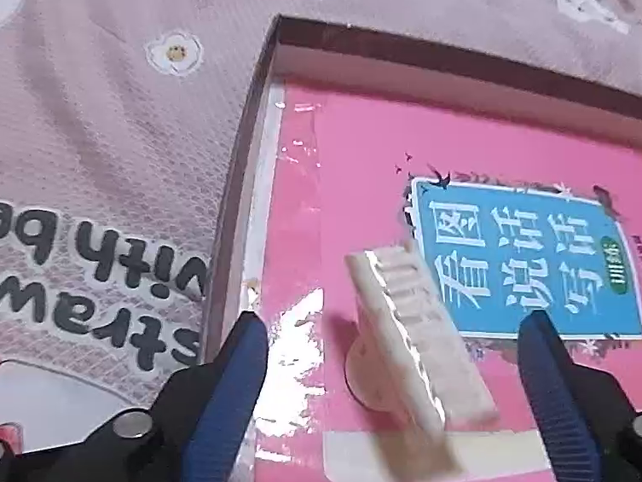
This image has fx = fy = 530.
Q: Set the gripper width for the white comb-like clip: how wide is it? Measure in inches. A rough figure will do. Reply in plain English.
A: About 1 in across.
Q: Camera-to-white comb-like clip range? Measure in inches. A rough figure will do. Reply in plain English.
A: 6 in, roughly.
